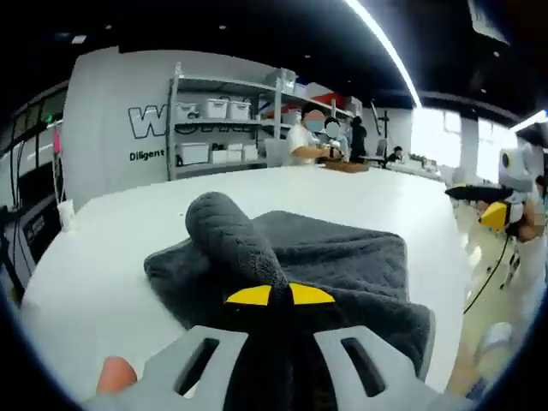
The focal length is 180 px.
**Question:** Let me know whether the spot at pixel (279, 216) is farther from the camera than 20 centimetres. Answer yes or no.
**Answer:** yes

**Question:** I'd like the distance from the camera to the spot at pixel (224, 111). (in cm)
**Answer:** 196.6 centimetres

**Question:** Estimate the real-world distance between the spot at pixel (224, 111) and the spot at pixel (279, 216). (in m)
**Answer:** 2.043 metres

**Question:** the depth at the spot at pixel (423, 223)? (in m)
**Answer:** 0.379 metres

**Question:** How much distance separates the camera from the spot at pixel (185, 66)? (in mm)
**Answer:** 1887 millimetres

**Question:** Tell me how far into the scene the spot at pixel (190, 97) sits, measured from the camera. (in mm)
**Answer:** 2112 millimetres

